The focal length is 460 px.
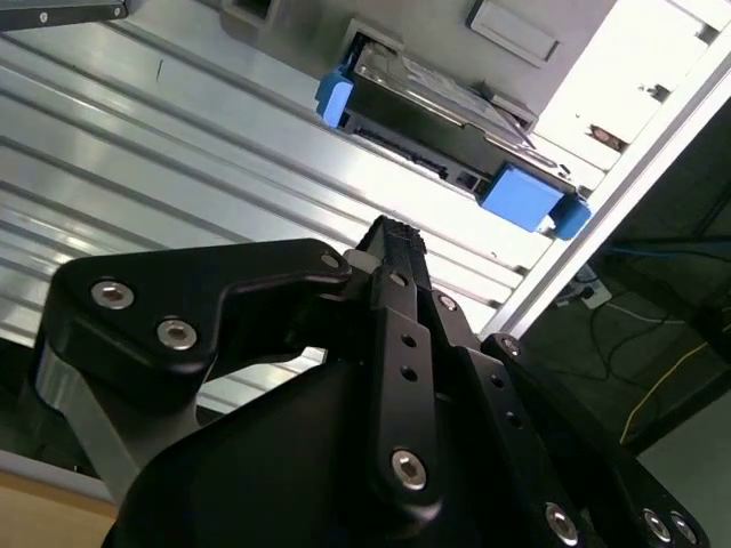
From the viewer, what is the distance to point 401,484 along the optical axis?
6.1 centimetres

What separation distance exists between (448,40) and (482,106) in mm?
74

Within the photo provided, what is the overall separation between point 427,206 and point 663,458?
1799 millimetres

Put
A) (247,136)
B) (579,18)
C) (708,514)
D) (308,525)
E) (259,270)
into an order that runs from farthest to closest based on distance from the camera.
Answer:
(708,514) > (247,136) > (579,18) > (259,270) > (308,525)

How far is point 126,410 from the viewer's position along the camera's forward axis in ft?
0.219

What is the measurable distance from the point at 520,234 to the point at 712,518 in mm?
1641

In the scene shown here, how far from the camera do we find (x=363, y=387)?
0.268ft

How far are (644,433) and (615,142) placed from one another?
1735 millimetres

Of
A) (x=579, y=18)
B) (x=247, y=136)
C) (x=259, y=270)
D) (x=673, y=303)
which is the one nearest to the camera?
(x=259, y=270)

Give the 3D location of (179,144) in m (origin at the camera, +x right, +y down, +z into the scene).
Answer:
(-0.138, -0.096, 0.340)

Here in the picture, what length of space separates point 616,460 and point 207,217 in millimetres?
343

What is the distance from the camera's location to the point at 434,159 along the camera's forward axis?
17.9 cm

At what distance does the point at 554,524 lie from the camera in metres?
0.065

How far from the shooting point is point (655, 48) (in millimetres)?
292

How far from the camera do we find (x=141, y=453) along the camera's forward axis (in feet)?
0.205

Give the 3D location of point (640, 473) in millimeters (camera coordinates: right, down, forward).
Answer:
(56, 40, 90)

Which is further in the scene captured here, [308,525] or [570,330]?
[570,330]

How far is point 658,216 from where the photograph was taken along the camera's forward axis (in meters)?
1.187

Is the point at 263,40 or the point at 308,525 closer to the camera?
the point at 308,525

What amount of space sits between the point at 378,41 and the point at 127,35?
0.174 metres

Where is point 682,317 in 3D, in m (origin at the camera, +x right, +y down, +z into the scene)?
(0.976, 0.141, 1.371)

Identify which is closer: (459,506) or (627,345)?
(459,506)

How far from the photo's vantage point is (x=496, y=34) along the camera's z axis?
0.275 metres
